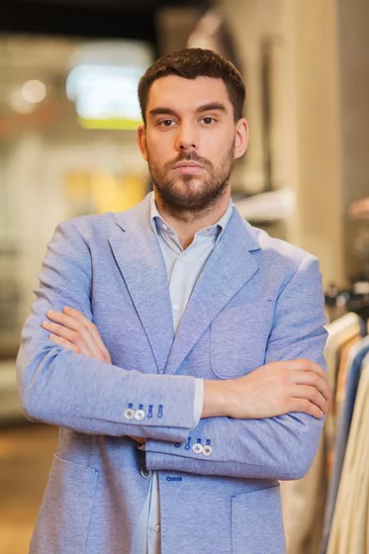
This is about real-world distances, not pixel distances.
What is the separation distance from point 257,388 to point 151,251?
415 millimetres

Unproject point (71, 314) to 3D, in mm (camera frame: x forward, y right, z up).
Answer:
(1836, -254, -84)

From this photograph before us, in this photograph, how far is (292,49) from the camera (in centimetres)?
458

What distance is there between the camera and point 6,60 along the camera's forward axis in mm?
8677

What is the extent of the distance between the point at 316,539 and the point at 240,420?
1283 millimetres

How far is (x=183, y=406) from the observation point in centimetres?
163

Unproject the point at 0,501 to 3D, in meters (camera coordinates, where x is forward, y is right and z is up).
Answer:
(5.78, -1.30, -1.59)

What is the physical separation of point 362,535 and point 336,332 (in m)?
0.68

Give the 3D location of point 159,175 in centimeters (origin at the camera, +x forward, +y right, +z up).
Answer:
(185, -6, 23)

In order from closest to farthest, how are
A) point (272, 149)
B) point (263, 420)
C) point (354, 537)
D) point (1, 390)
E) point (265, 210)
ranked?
point (263, 420) < point (354, 537) < point (265, 210) < point (272, 149) < point (1, 390)

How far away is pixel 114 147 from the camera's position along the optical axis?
937 cm

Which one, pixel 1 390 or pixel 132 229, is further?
pixel 1 390

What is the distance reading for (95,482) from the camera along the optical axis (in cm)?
178

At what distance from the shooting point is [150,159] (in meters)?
1.88

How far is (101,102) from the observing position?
931 centimetres

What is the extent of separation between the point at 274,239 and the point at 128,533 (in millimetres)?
762

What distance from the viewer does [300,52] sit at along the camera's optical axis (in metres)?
4.34

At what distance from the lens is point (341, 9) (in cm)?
398

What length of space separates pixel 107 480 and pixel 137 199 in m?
7.90

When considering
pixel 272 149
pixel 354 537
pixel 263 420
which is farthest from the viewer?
pixel 272 149

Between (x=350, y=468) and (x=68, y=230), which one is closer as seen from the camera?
(x=68, y=230)

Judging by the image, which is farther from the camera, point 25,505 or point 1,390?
point 1,390

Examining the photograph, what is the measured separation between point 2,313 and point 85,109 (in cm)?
251
